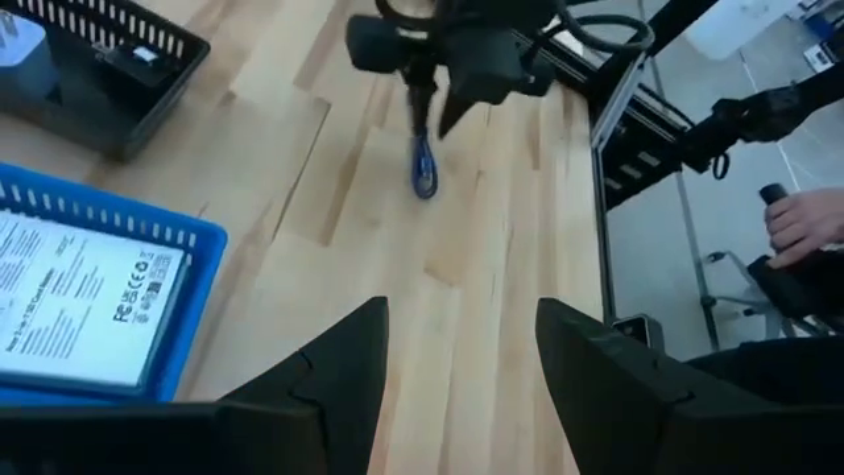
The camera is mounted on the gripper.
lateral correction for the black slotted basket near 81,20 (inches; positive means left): 10.9
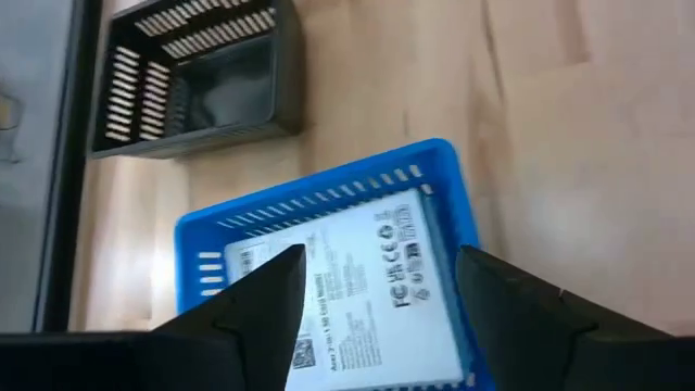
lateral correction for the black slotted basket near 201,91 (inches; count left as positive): 5.1
